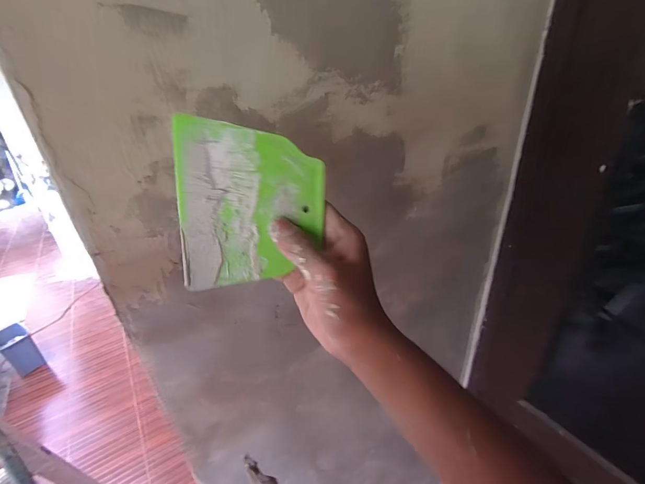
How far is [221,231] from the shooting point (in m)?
0.246

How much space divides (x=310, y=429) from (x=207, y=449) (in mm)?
232

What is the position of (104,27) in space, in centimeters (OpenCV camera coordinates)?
(-18.3, -18.0, 27.7)

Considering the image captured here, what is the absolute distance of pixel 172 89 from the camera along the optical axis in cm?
32.3

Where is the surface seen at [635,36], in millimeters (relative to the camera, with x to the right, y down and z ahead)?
(484, -318, 510)

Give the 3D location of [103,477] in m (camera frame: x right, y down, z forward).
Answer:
(-1.226, 1.316, 1.841)

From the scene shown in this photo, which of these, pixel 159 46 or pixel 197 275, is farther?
pixel 159 46

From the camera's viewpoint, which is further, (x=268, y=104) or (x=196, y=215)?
(x=268, y=104)

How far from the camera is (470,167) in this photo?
0.652 metres

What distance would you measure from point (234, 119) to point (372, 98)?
0.200 meters

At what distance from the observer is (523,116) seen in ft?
2.221

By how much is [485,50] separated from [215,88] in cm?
46.5

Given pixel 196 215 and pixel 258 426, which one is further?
pixel 258 426

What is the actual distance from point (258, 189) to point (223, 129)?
4.7cm

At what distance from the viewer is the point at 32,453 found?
16.95 inches

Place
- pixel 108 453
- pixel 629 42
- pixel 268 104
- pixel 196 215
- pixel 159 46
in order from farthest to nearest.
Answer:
pixel 108 453 > pixel 629 42 > pixel 268 104 > pixel 159 46 > pixel 196 215

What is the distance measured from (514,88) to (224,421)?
78.7cm

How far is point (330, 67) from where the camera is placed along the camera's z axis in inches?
16.01

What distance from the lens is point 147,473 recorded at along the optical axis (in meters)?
1.913

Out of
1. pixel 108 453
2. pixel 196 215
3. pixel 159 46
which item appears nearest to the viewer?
pixel 196 215

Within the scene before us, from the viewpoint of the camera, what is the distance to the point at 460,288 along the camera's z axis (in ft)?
2.784

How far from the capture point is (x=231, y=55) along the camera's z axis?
1.122ft

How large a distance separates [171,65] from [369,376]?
333 millimetres
